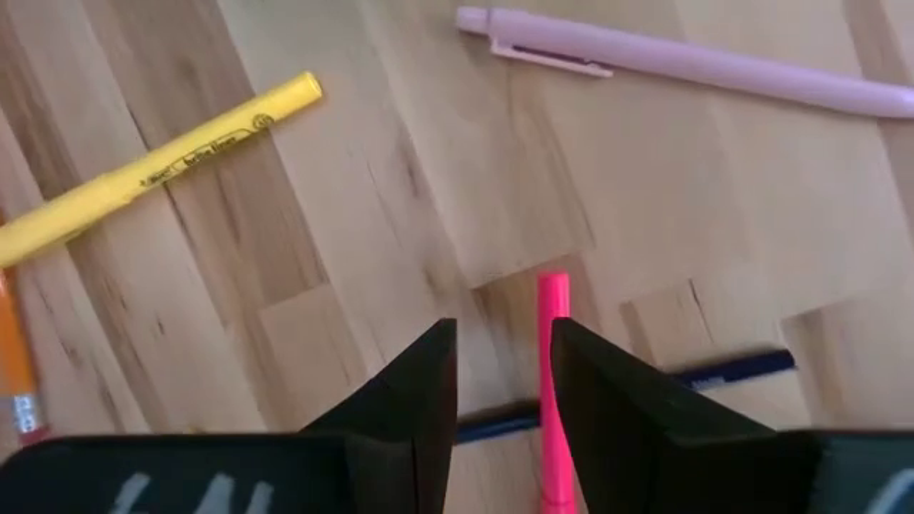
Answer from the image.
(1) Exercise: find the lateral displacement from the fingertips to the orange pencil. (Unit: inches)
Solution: left by 6.9
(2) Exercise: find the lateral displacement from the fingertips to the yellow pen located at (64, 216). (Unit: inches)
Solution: left by 5.6
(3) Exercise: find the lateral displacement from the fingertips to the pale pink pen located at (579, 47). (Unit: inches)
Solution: right by 1.0
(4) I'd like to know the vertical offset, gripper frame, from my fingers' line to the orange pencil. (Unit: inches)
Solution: down by 1.7
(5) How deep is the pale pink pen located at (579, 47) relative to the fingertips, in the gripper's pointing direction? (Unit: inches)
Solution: 2.5
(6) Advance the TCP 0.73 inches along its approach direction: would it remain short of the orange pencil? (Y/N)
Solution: Y
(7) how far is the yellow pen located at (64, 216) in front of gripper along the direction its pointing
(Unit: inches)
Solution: 2.0
